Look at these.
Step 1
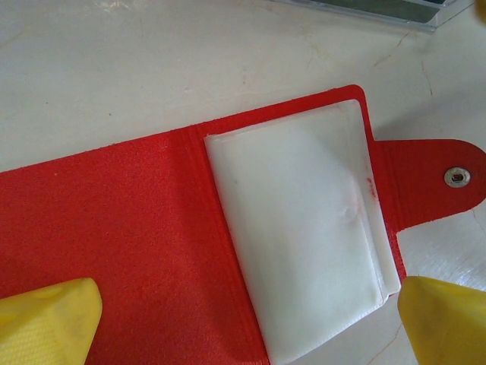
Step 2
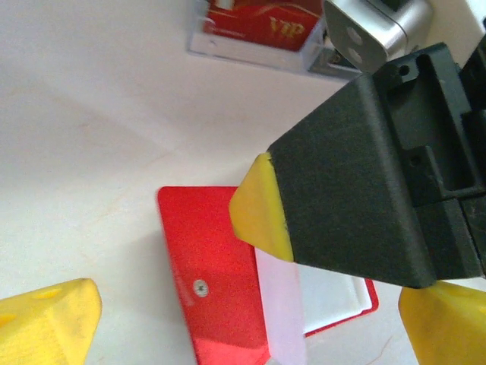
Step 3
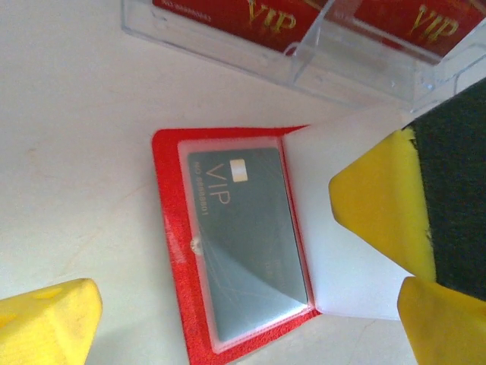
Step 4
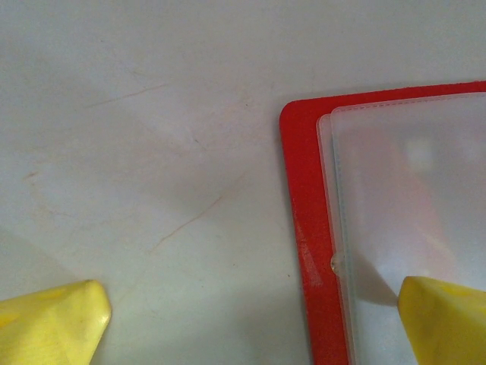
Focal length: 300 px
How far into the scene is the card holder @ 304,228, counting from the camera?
roughly 0.099m

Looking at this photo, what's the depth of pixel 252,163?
roughly 0.099m

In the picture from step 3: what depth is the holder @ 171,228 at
roughly 0.128m

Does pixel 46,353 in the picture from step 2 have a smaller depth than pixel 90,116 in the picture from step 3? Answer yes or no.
yes

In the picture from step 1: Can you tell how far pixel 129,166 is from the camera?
roughly 0.104m

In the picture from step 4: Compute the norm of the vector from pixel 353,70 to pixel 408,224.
roughly 0.057m

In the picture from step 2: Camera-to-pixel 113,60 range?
roughly 0.200m

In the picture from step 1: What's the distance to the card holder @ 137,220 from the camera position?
roughly 0.105m

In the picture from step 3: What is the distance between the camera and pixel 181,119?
roughly 0.160m

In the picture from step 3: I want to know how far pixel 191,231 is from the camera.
roughly 0.131m

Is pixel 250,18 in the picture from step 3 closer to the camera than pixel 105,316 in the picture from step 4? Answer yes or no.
no

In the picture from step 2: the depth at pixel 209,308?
roughly 0.179m

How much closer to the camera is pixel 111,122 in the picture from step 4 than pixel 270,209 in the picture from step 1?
0.032m

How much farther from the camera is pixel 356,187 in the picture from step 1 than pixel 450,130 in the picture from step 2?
0.067m

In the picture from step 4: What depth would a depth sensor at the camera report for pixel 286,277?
roughly 0.099m

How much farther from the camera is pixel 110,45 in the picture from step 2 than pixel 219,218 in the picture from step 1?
0.084m

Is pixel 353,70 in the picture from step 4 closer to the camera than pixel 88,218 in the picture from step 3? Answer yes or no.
yes

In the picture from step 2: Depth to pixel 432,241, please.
roughly 0.077m

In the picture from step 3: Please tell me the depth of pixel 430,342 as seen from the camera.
roughly 0.078m

